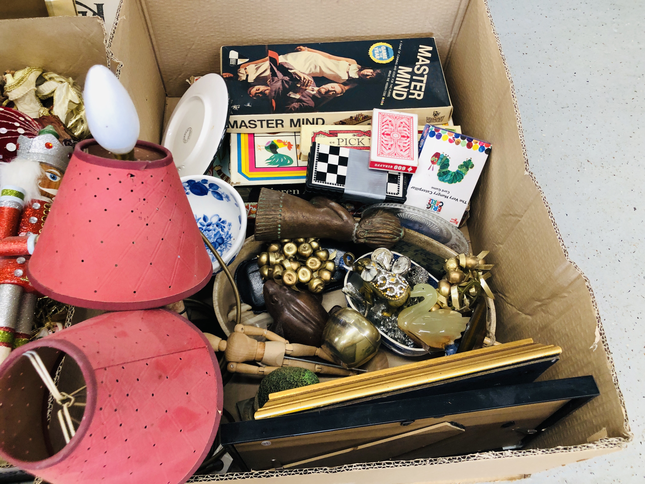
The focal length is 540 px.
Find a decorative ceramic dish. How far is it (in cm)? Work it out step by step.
Location: (384, 336)
Endpoints: (358, 257), (411, 355)
Size in pixels = √((411 - 358)² + (355 - 257)²) = 111 px
True size ≈ 15.4 cm
Distance from the camera = focal length × true size / size in pixels = 540 × 15.4 / 111 = 74.9 cm
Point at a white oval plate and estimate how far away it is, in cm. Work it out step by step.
Location: (198, 125)
Endpoints: (182, 175), (214, 73)
Size in pixels = √((214 - 182)² + (175 - 73)²) = 107 px
True size ≈ 16.3 cm
Distance from the camera = focal length × true size / size in pixels = 540 × 16.3 / 107 = 82.3 cm
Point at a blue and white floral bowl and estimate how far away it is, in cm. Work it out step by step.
Location: (217, 215)
Endpoints: (200, 175), (234, 259)
Size in pixels = √((234 - 200)² + (259 - 175)²) = 91 px
True size ≈ 13.3 cm
Distance from the camera = focal length × true size / size in pixels = 540 × 13.3 / 91 = 78.9 cm
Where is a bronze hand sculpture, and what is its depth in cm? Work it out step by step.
Location: (321, 220)
Endpoints: (256, 213), (402, 232)
Size in pixels = √((402 - 256)² + (232 - 213)²) = 147 px
True size ≈ 21.0 cm
Distance from the camera = focal length × true size / size in pixels = 540 × 21.0 / 147 = 77.1 cm
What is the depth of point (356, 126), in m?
0.838
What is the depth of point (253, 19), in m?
0.872
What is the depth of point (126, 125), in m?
0.426
